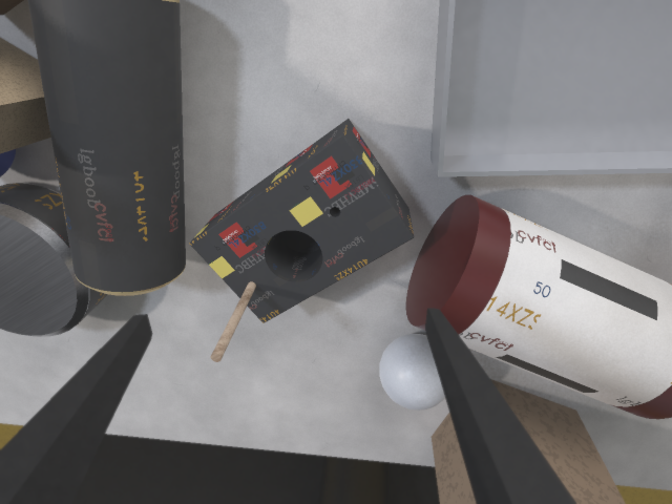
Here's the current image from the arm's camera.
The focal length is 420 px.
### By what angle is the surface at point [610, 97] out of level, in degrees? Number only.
0

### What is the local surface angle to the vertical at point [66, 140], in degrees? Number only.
72

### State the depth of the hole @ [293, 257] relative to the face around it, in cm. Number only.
3.1

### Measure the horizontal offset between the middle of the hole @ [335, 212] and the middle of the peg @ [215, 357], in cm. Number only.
5.8

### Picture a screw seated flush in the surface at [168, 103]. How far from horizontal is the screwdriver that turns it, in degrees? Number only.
13

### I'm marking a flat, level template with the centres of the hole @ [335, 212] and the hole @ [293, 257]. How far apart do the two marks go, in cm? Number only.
3.1

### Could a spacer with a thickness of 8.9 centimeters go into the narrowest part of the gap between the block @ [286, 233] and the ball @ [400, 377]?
no

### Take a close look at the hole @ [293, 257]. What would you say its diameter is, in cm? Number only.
2.8

